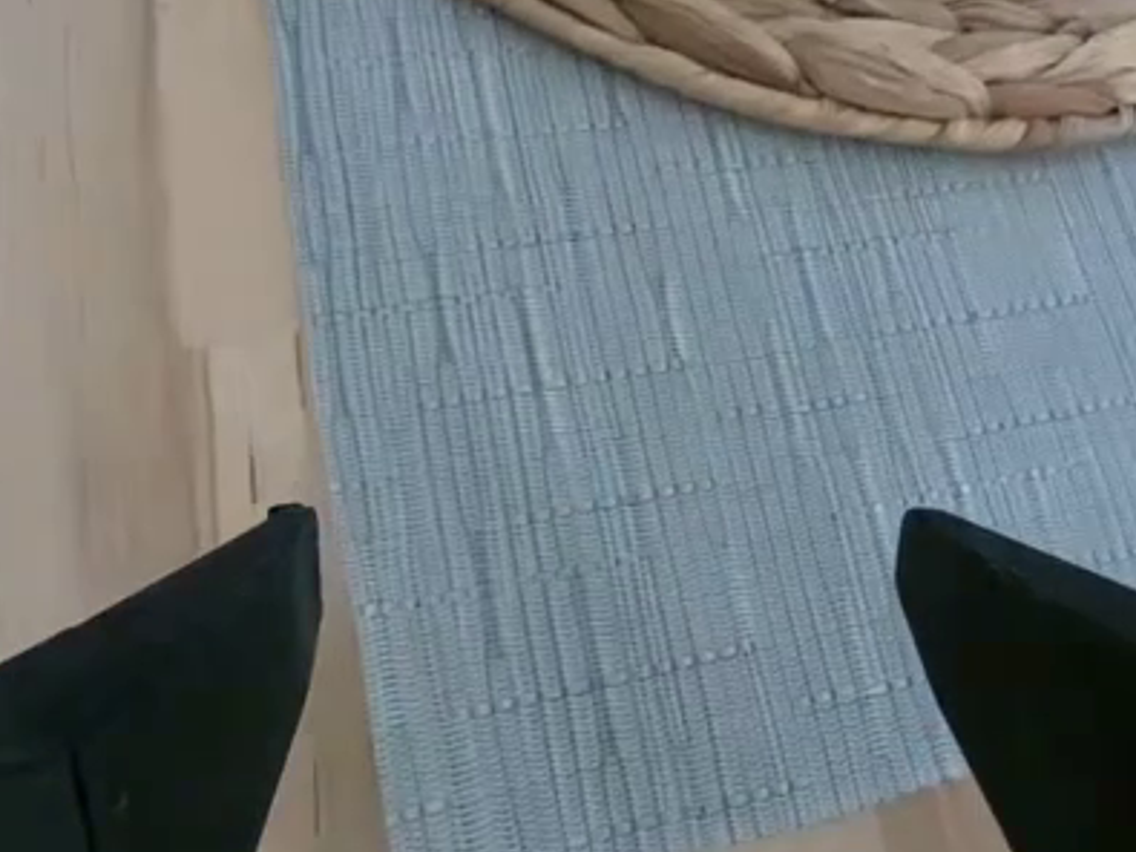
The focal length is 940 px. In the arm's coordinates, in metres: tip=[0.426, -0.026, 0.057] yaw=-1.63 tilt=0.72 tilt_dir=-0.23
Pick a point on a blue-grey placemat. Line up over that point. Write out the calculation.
Blue-grey placemat: pixel (777, 436)
Going straight down, the gripper lands at: (543, 605)
Gap right in the picture ≈ 0.047 m
Gap up in the picture ≈ 0.034 m
Picture right, in the arm's axes = (cos(yaw), sin(yaw)) = (cos(-1.63), sin(-1.63)) = (-0.059, -0.998)
Picture up, in the arm's axes = (-sin(yaw), cos(yaw)) = (0.998, -0.059)
Move = gap right × picture right + gap up × picture up = 0.047 × (-0.059, -0.998) + 0.034 × (0.998, -0.059) = (0.031, -0.049) m
Target = tip + move = (0.426, -0.026) + (0.031, -0.049) = (0.457, -0.075) m
Distance to move = √(0.031² + (-0.049)²) = 0.058 m
Lined up already (within 0.02 m)? 0.058 ≥ 0.02, so no
